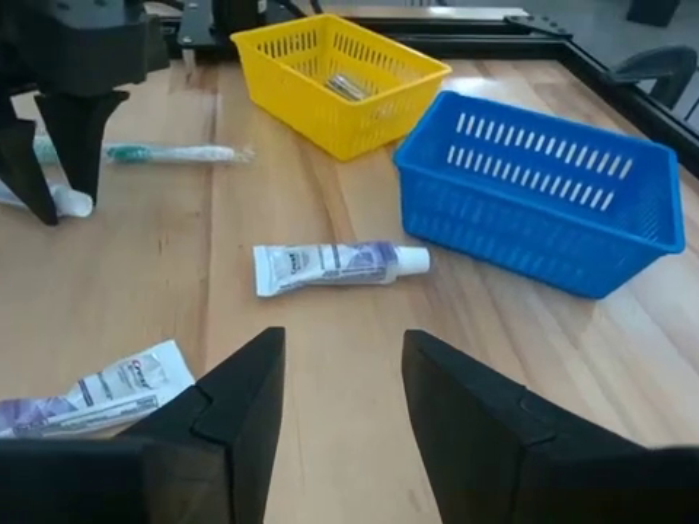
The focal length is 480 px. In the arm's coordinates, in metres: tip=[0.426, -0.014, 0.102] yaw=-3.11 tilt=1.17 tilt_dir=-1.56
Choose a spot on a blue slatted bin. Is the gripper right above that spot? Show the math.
Blue slatted bin: at (543, 189)
Spot straight below the gripper: (324, 517)
Offset right in the picture: about 0.162 m
Offset up in the picture: about 0.217 m
Picture right, in the arm's axes = (cos(yaw), sin(yaw)) = (cos(-3.11), sin(-3.11)) = (-1.000, -0.032)
Picture up, in the arm's axes = (-sin(yaw), cos(yaw)) = (0.032, -1.000)
Move = offset right * picture right + offset up * picture up = 0.162 * (-1.000, -0.032) + 0.217 * (0.032, -1.000) = (-0.155, -0.222) m
New position = tip + move = (0.426, -0.014) + (-0.155, -0.222) = (0.271, -0.236) m
Distance to move = sqrt((-0.155)^2 + (-0.222)^2) = 0.271 m
Lined up (within 0.02 m)? 0.271 >= 0.02, so no
